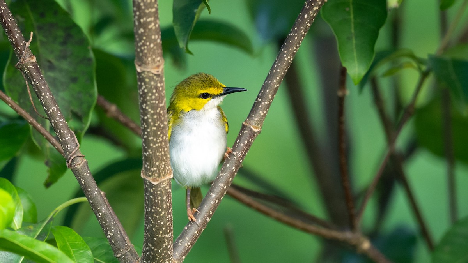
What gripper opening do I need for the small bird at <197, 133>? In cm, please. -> 2.8
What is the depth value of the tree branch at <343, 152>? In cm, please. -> 34.5
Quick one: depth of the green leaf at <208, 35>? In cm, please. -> 37.5
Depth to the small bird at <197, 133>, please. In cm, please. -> 35.0
